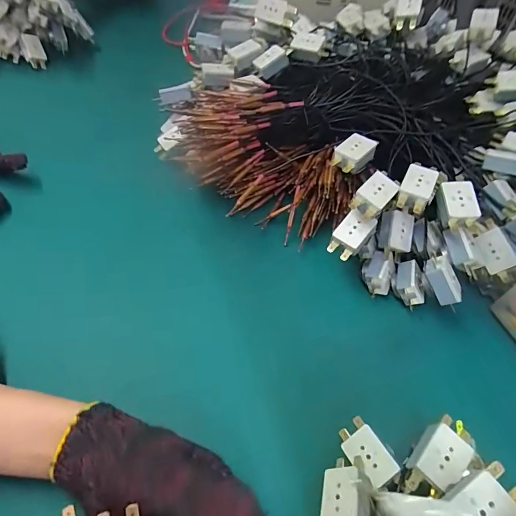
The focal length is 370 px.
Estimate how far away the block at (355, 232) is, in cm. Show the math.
Opposite edges: (375, 218), (341, 260)
Actual size ≈ 5.2 cm
Size in pixels = √((375 - 341)² + (260 - 218)²) = 54 px
Distance = focal length × actual size / size in pixels = 370 × 5.2 / 54 = 35.6 cm
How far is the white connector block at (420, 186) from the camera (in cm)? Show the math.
Opposite edges: (429, 168), (414, 214)
Actual size ≈ 4.5 cm
Size in pixels = √((429 - 414)² + (214 - 168)²) = 48 px
Distance = focal length × actual size / size in pixels = 370 × 4.5 / 48 = 34.7 cm
